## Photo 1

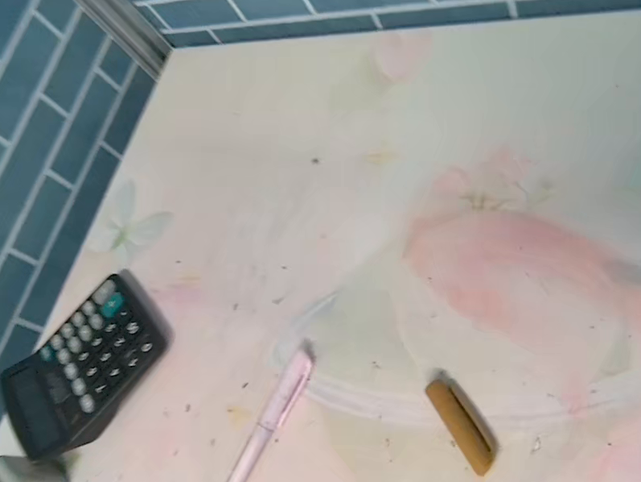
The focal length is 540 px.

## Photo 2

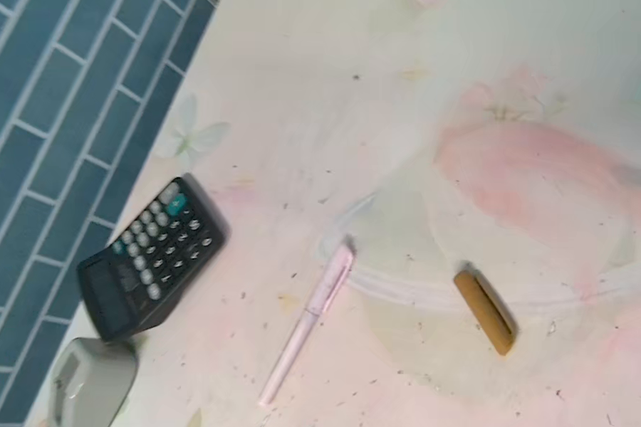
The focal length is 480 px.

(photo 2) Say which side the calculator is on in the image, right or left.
Left.
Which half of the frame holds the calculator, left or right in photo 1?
Left.
